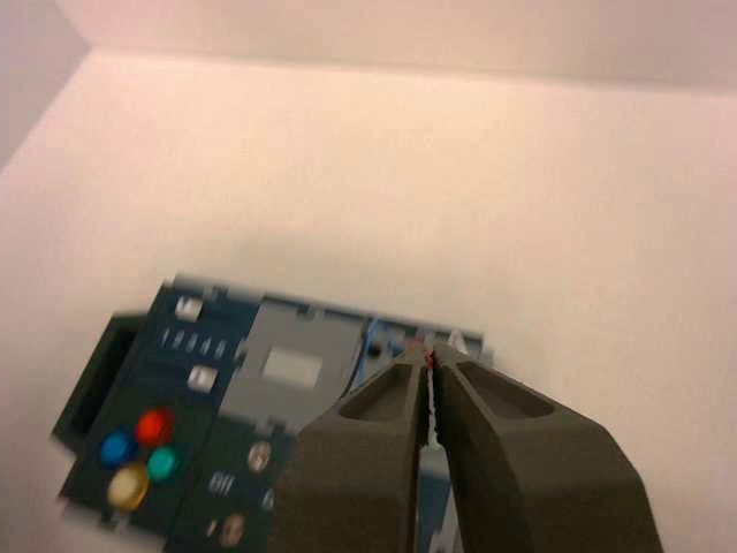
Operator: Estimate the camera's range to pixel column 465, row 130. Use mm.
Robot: approx. 584 mm
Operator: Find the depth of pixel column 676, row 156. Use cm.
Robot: approx. 50.3 cm
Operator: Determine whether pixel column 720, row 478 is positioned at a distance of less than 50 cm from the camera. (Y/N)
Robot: Y
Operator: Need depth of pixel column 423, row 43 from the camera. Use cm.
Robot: approx. 60.8 cm
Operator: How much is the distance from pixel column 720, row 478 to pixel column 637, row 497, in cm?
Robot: approx. 41.1 cm
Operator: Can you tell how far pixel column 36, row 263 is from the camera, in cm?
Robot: approx. 66.4 cm
